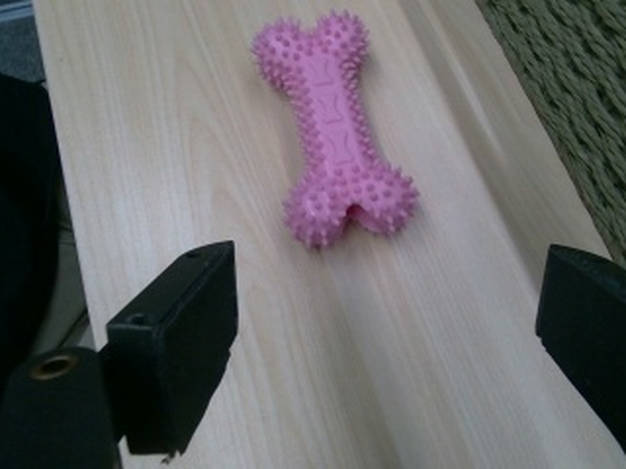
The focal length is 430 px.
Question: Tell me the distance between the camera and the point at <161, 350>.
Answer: I'd say 3 inches.

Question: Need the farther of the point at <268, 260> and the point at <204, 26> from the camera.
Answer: My answer is the point at <204, 26>.

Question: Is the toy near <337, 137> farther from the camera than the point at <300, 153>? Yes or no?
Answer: No

